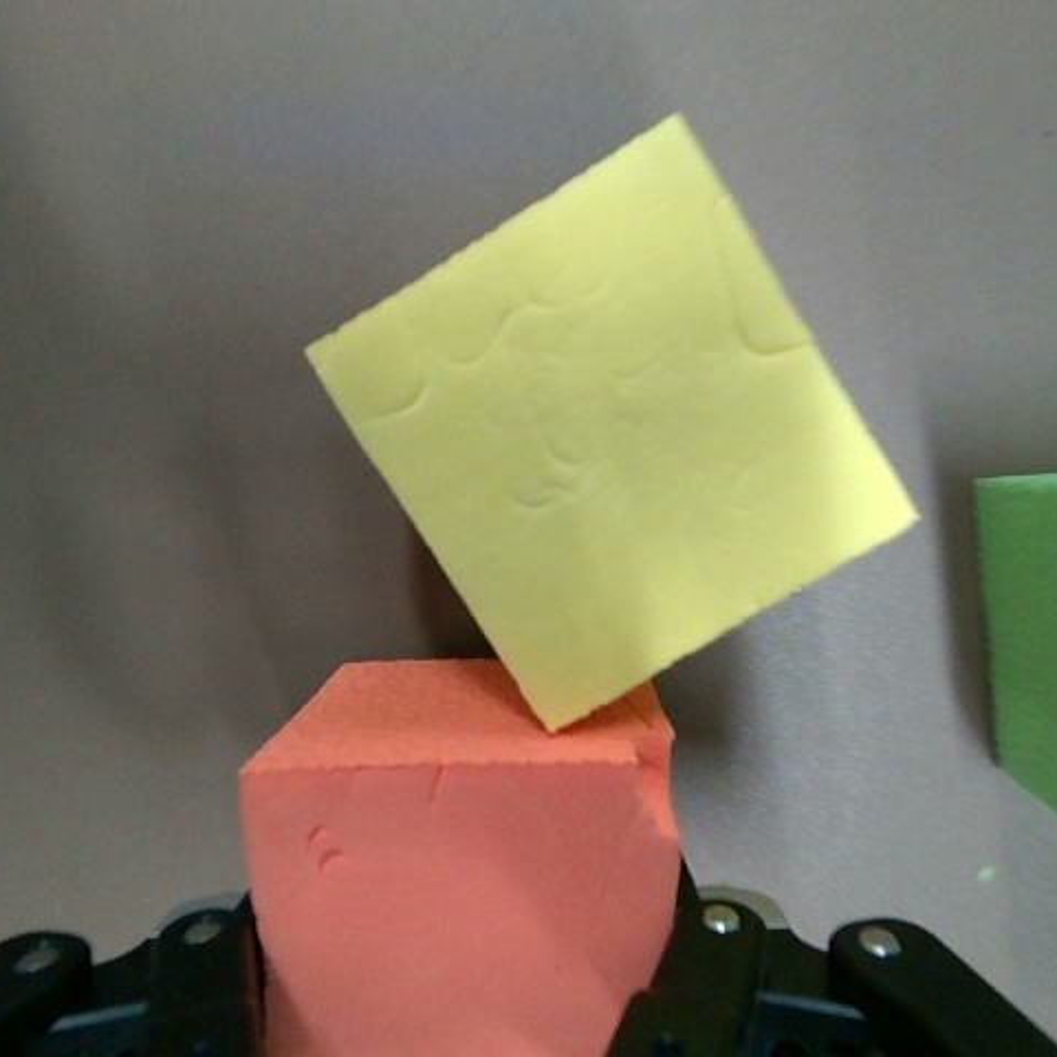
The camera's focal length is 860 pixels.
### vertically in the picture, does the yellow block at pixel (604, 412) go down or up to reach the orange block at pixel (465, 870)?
down

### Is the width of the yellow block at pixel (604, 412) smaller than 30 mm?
no

